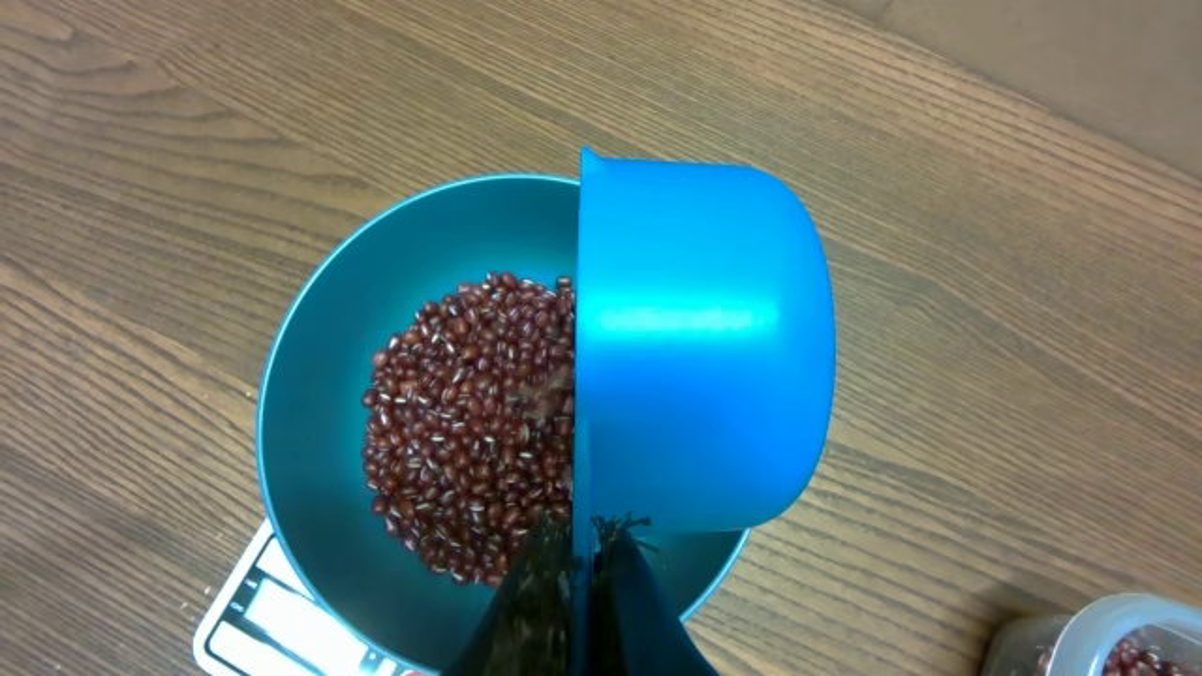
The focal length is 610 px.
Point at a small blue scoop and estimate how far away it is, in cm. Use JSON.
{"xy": [703, 280], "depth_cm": 10.2}
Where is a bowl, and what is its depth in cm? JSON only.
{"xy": [485, 224], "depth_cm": 23.3}
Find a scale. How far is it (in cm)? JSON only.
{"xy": [269, 635], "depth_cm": 24.9}
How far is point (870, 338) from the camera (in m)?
0.326
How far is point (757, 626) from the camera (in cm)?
28.2
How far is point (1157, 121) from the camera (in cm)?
37.9
